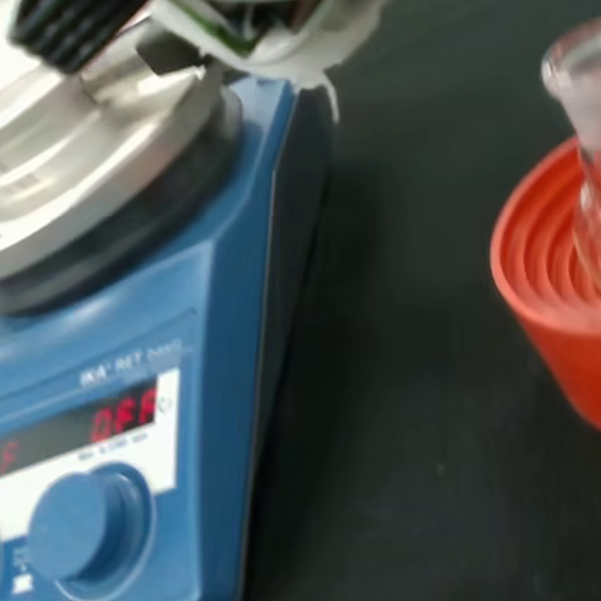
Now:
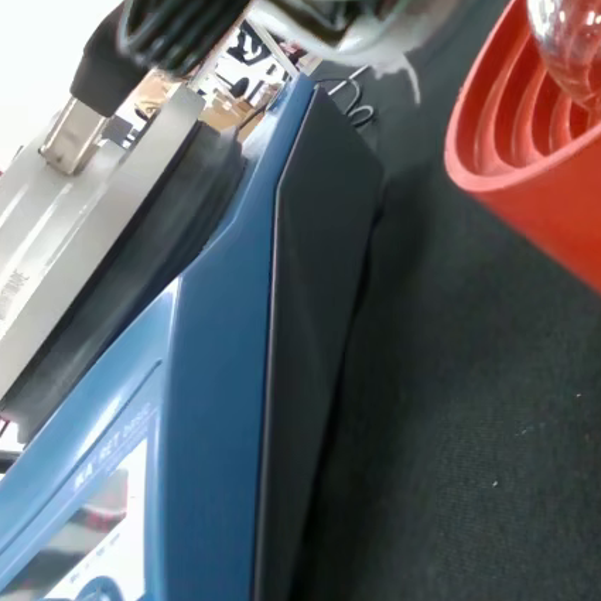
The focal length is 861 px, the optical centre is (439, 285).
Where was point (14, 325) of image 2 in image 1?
[39, 229]
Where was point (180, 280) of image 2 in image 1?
[210, 246]
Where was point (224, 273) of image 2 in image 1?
[238, 242]
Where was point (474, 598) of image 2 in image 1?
[423, 541]
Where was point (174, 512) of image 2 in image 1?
[205, 434]
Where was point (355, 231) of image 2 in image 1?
[310, 208]
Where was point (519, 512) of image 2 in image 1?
[462, 494]
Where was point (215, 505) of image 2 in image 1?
[229, 433]
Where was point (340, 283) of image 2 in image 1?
[298, 255]
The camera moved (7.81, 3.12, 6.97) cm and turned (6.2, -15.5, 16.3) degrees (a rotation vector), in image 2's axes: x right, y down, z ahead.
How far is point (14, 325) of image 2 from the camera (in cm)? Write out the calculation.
Same point in image 1: (39, 229)
Lens distortion: small
With the camera's turn undone = (39, 229) rotated by (-6.2, 15.5, -16.3) degrees = (305, 397)
Disparity in x = 305 - 14 = 291 px
Pixels from centre = 305 - 439 = -134 px
Depth = (focal length * move right - pixels from centre * move ahead) / disparity = (861 * 7.81 - (-134) * 6.97) / 291 = (6724.41 - (-933.98)) / 291 = 7658.39 / 291 = 26.3 cm
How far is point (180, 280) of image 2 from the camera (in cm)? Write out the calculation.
Same point in image 1: (210, 246)
Lens distortion: small
With the camera's turn undone = (210, 246) rotated by (-6.2, 15.5, -16.3) degrees = (456, 370)
Disparity in x = 456 - 180 = 276 px
Pixels from centre = 456 - 439 = 17 px
Depth = (focal length * move right - pixels from centre * move ahead) / disparity = (861 * 7.81 - 17 * 6.97) / 276 = (6724.41 - 118.49) / 276 = 6605.92 / 276 = 23.9 cm
